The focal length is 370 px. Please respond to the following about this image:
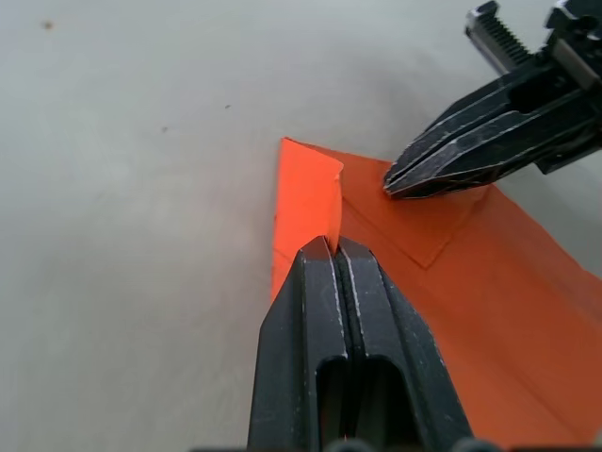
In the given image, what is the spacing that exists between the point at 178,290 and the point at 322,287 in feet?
0.20

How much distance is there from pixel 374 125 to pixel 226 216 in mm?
81

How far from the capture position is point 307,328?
0.06m

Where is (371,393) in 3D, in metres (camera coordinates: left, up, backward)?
(-0.012, -0.027, -0.061)

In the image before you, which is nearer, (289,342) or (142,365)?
(289,342)

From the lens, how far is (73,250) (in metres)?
0.11

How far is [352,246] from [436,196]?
0.08m

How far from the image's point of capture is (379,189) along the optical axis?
148mm

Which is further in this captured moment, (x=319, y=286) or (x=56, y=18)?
(x=56, y=18)

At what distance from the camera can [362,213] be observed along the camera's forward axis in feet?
0.46

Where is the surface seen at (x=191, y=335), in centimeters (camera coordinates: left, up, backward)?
(3.2, -3.2, -10.7)

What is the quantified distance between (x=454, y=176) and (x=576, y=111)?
1.70 inches

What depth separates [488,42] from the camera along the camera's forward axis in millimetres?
161

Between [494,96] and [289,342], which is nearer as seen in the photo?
[289,342]

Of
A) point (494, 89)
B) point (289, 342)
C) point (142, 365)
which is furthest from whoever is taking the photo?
point (494, 89)

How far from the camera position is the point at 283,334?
6.3cm

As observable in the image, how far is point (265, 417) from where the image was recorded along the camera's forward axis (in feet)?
0.17

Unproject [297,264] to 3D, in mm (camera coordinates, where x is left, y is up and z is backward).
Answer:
(1, -8, -78)

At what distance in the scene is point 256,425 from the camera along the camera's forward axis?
0.05 metres

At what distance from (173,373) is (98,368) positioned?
0.064 feet

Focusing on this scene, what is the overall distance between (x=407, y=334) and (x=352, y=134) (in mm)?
112

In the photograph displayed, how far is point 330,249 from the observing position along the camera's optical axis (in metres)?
0.08

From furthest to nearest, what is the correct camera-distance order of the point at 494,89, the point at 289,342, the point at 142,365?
the point at 494,89
the point at 142,365
the point at 289,342
